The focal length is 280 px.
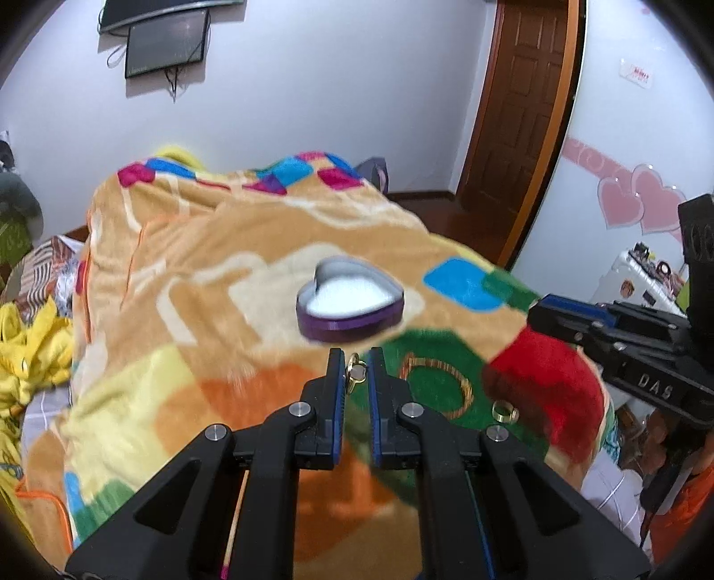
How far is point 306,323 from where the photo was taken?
0.24 meters

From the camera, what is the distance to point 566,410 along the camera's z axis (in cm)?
18.9

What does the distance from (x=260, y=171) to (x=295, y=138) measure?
73.8cm

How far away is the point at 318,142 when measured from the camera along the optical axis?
55.74 inches

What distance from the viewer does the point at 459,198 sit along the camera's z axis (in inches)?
83.42

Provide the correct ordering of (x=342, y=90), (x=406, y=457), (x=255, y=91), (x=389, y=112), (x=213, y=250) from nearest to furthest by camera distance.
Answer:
1. (x=406, y=457)
2. (x=213, y=250)
3. (x=255, y=91)
4. (x=342, y=90)
5. (x=389, y=112)

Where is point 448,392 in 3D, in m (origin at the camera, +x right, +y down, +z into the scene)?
(0.075, 0.087, 0.208)

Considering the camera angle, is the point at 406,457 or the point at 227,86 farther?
the point at 227,86

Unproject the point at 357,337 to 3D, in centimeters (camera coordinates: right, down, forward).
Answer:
(0.0, 4.5, 24.6)

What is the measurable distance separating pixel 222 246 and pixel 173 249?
0.12 meters

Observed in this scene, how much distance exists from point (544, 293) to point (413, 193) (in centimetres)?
131.5

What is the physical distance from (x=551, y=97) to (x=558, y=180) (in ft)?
2.84

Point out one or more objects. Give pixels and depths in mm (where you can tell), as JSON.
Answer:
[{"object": "purple heart-shaped tin", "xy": [350, 306]}, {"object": "multicoloured fleece blanket", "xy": [188, 321], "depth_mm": 229}, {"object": "brown door", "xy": [522, 112], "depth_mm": 1330}, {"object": "small gold earring", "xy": [356, 374], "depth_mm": 120}, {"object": "red-gold braided bracelet", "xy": [436, 385]}]

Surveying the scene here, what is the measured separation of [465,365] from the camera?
0.23 metres

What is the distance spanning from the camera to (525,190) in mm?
1536

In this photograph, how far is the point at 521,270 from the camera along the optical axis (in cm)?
117.7

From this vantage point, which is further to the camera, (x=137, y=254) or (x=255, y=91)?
(x=255, y=91)

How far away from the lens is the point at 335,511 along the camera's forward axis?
0.392 ft
